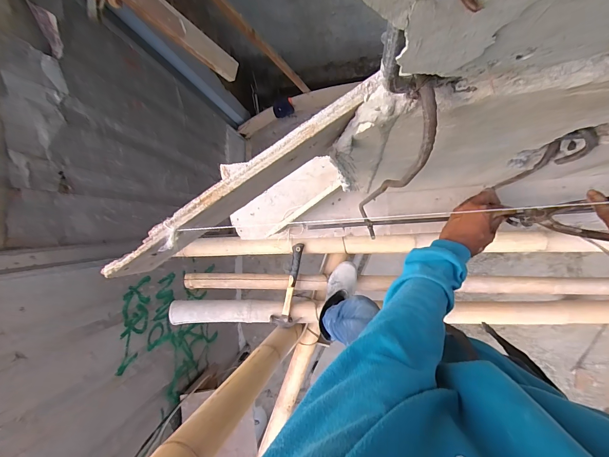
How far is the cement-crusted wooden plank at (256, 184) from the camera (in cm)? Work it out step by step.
Endpoints: (104, 276), (380, 82)
Actual span ≈ 27.9 cm
Span in the image = √((380 - 104)² + (276 - 82)²) = 337 px
Focal length ≈ 310 px
Distance = focal length · actual span / span in the image = 310 · 27.9 / 337 = 25.7 cm
